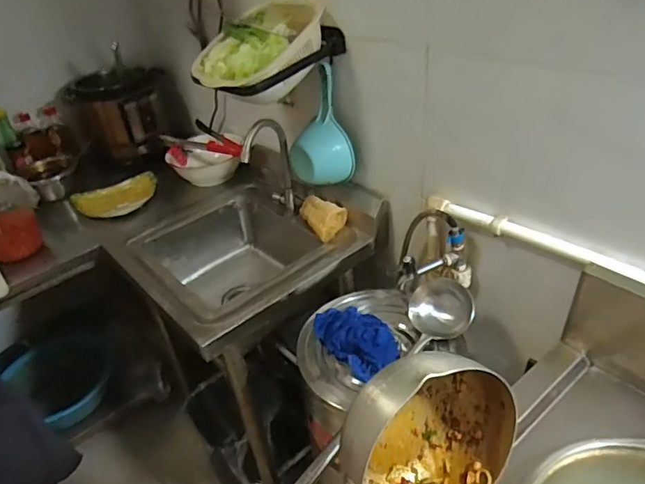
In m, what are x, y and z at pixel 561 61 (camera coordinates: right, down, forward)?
(0.356, -0.269, 0.755)

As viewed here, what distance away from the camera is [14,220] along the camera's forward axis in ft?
3.62

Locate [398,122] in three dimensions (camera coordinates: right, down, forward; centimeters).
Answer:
(14.7, -23.3, 98.0)

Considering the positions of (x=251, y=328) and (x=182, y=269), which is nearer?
(x=251, y=328)

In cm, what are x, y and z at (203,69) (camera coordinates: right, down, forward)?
(-23.1, -33.4, 97.7)

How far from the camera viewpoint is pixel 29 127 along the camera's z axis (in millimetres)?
1448

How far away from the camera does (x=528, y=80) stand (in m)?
0.80

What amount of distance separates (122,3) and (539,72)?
1.47 metres

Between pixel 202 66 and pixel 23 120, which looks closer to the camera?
pixel 202 66

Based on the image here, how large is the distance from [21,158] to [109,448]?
88.3 centimetres

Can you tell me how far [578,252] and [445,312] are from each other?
263 mm

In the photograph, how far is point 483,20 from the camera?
0.79 meters

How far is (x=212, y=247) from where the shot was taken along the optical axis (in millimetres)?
1341

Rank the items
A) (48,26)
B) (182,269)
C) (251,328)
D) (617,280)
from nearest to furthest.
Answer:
(617,280) → (251,328) → (182,269) → (48,26)

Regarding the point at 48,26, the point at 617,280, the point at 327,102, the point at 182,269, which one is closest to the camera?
the point at 617,280

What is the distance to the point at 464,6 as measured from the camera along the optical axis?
79.3 cm

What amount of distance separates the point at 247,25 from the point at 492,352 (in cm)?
82.7

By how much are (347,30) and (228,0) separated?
15.14 inches

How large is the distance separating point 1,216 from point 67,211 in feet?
1.23

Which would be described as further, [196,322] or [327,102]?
[327,102]

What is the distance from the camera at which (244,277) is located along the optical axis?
1.33m

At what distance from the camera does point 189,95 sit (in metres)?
1.50

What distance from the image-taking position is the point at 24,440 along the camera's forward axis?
3.108 feet
